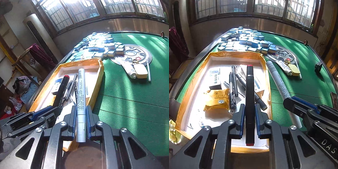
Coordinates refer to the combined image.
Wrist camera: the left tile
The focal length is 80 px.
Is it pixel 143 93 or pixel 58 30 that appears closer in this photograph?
pixel 143 93

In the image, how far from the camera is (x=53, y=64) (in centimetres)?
116.4

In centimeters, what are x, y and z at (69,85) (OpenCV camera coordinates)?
(-5.5, 0.3, 28.4)

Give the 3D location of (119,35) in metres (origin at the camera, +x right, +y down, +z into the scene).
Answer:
(0.297, -0.416, 0.540)

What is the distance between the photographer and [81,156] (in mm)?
137

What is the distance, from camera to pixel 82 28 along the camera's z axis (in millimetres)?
1329

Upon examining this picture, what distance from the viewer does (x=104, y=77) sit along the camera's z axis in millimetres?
293

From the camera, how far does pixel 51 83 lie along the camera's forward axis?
346 millimetres

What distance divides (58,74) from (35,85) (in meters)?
1.239

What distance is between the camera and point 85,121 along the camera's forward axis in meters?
0.103

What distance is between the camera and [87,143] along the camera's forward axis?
159mm

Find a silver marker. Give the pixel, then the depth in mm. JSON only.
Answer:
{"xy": [81, 88], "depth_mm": 131}

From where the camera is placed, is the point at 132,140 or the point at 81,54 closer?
the point at 132,140

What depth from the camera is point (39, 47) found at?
95.0 cm

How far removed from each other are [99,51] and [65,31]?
5.145 feet

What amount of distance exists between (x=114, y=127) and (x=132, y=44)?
47.2 cm

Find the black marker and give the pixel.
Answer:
(61, 91)

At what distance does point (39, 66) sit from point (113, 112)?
3.634ft

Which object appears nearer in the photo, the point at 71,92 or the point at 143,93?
the point at 143,93
